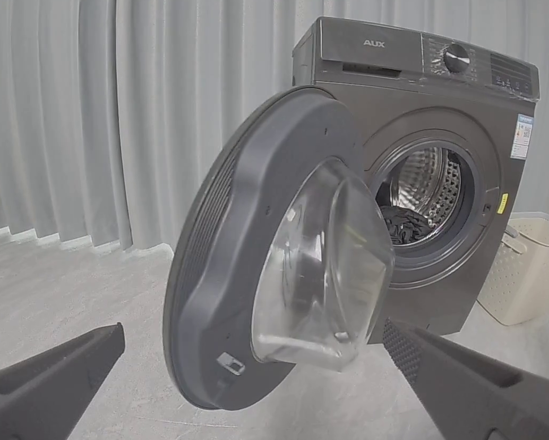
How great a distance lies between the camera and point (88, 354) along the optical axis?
0.241 ft

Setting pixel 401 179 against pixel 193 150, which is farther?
pixel 193 150

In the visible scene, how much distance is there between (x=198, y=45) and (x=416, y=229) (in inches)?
37.70

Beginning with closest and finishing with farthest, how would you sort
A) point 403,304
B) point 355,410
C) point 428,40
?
1. point 428,40
2. point 355,410
3. point 403,304

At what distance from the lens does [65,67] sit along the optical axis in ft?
2.64

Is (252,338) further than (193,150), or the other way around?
(193,150)

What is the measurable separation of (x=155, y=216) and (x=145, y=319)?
476mm

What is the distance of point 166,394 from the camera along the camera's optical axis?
610mm

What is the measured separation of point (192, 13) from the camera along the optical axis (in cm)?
80.2

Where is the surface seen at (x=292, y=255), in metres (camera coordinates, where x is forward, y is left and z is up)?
(0.269, -0.018, -0.035)

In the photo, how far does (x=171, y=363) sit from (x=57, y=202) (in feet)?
3.98

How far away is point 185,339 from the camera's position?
8.26 inches

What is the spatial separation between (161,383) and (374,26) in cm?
95.2

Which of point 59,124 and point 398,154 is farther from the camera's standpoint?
point 59,124

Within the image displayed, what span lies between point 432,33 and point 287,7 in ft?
1.95

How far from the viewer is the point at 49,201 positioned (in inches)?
41.52

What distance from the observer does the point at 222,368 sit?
24.9 centimetres

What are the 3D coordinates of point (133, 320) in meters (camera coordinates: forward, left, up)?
(0.813, 0.451, -0.338)

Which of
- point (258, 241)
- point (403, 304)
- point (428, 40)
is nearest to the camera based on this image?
point (258, 241)

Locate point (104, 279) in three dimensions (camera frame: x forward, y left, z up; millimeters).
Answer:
(964, 660, -251)

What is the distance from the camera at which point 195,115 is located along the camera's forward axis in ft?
3.22

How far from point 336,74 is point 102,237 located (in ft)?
3.84

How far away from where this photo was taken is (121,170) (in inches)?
38.90
